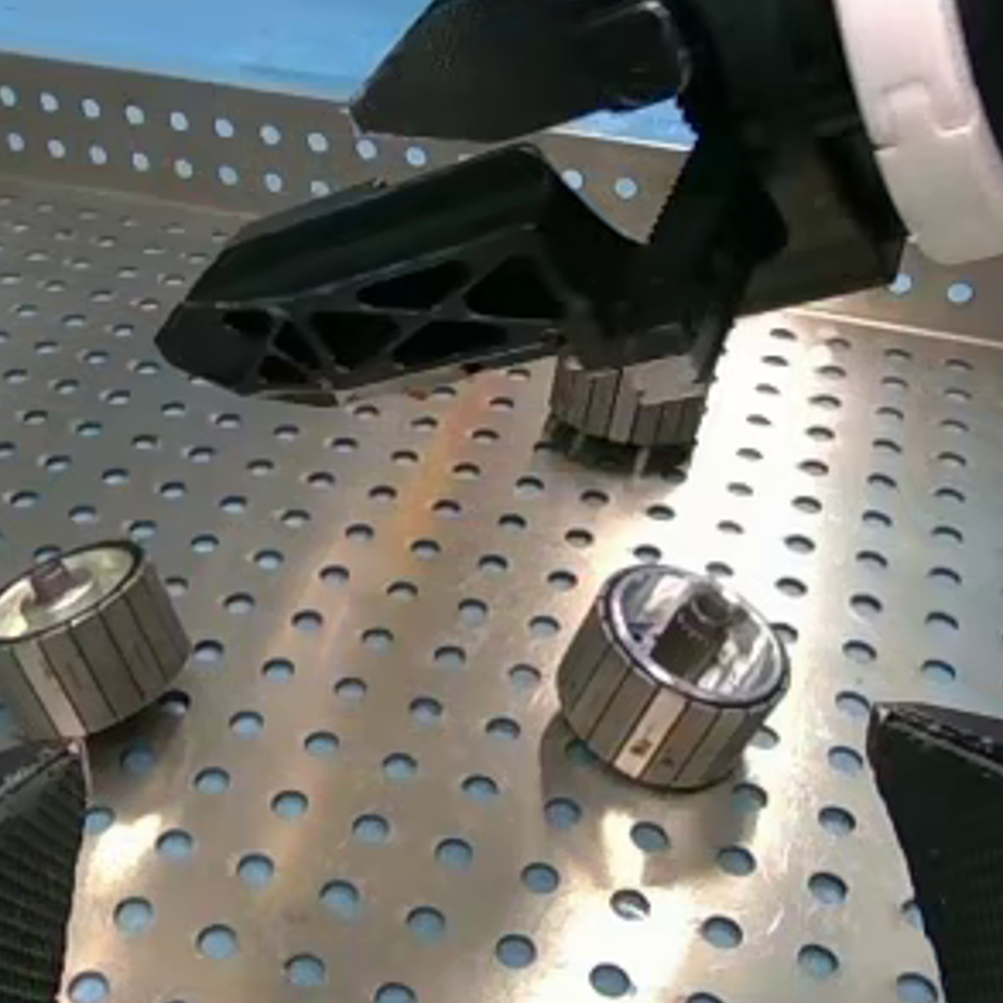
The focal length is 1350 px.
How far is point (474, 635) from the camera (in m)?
0.27
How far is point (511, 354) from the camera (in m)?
0.19
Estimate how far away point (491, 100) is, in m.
0.20
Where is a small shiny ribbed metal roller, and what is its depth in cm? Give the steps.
Location: (80, 641)
Edges: (41, 560), (121, 719)
Apparent span = sqrt((121 - 41)^2 + (719 - 560)^2) = 178 px
Physical span: about 3.3 cm
Distance = focal length * physical span / apparent span = 1350 * 3.3 / 178 = 25.0 cm
